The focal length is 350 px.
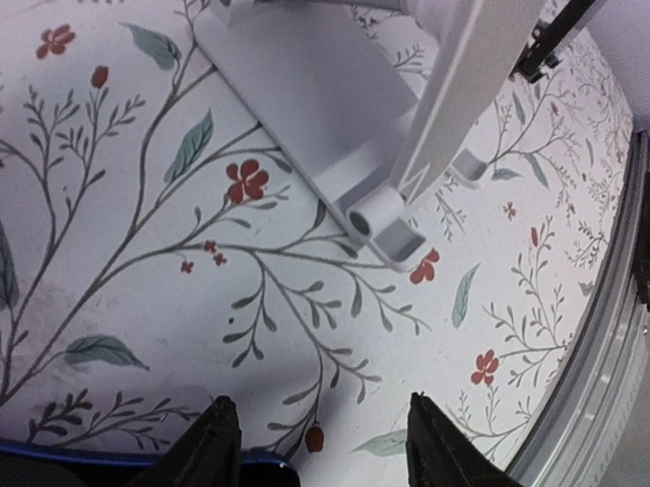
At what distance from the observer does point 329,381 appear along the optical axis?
11.2 centimetres

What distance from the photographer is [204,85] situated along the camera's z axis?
110mm

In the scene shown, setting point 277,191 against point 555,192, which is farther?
point 555,192

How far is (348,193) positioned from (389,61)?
77 millimetres

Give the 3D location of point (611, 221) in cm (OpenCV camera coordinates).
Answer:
(24.9, -1.5, 22.6)

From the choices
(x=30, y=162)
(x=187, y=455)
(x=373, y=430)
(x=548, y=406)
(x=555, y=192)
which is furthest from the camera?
(x=555, y=192)

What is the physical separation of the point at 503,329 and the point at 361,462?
0.091 metres

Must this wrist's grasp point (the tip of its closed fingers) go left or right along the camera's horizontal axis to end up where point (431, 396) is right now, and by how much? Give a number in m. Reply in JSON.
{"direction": "right", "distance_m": 0.044}

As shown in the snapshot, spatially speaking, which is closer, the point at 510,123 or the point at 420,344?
the point at 420,344

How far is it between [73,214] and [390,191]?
100mm

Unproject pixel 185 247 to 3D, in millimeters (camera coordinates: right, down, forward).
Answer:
(-42, 3, 101)

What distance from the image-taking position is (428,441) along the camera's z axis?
74 millimetres

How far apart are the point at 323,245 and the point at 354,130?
0.141ft

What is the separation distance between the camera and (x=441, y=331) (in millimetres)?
133

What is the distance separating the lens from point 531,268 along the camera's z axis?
0.164 m

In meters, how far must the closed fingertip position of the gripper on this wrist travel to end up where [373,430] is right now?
0.035

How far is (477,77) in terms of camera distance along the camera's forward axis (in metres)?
0.068

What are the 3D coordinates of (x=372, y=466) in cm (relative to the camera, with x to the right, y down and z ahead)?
(1.9, 8.8, 11.3)

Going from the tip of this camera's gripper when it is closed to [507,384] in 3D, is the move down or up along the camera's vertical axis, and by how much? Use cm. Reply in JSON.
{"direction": "down", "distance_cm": 2.1}

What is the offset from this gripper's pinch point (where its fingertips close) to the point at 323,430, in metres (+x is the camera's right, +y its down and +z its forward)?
(0.000, 0.015, 0.015)

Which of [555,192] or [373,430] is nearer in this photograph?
[373,430]

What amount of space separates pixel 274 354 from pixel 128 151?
3.18 inches

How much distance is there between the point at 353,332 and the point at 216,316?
0.047m

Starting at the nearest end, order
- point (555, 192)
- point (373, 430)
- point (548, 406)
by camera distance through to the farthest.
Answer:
point (373, 430), point (548, 406), point (555, 192)

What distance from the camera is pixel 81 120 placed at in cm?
9.2

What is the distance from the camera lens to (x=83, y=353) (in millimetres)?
83

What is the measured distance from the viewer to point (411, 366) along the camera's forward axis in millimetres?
126
